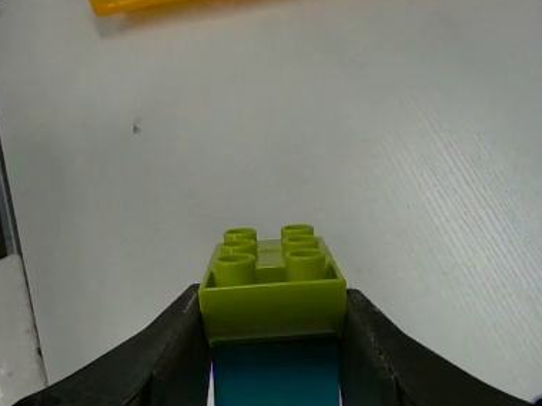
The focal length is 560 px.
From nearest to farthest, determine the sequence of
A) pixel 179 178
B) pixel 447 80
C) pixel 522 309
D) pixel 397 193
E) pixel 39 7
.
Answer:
pixel 522 309, pixel 397 193, pixel 447 80, pixel 179 178, pixel 39 7

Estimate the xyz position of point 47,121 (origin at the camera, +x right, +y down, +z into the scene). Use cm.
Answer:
(-22.2, -8.1, 56.1)

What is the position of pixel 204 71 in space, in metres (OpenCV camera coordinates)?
(-0.062, -0.122, 0.529)

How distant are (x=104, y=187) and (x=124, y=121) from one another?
0.225 feet

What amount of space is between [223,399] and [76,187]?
0.424 metres

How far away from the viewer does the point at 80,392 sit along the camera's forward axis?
3.09 inches

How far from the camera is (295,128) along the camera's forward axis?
0.475 meters

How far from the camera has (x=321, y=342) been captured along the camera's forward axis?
0.414ft

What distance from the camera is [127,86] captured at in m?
0.549

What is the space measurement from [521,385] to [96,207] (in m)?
0.366

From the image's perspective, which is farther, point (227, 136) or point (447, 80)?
point (227, 136)

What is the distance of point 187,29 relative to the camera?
0.557 metres

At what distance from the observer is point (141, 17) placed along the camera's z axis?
1.907ft

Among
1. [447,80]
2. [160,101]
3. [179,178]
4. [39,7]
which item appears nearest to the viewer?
[447,80]

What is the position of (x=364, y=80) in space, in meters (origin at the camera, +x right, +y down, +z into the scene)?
(0.078, -0.103, 0.475)

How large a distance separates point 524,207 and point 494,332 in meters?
0.093

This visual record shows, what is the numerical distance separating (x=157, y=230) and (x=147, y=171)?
0.060 meters

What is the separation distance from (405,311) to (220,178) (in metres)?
0.188

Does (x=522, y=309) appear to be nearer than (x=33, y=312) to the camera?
Yes

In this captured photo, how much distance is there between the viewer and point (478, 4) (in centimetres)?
47.3

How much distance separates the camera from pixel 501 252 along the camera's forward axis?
1.267ft

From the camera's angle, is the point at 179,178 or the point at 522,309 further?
the point at 179,178

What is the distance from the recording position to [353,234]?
1.386 ft
